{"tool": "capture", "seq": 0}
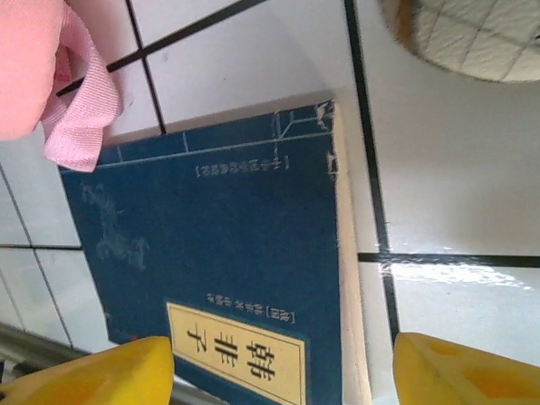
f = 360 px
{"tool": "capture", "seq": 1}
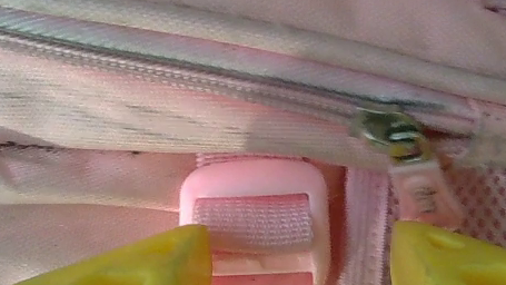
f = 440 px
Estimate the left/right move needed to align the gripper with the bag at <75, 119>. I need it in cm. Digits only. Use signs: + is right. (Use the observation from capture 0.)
-10
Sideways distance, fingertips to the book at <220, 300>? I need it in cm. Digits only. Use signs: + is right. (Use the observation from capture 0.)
-3
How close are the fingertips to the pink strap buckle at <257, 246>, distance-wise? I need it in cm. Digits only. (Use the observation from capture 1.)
1
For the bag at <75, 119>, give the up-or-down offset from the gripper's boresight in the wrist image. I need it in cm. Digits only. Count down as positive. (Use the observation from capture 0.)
-4
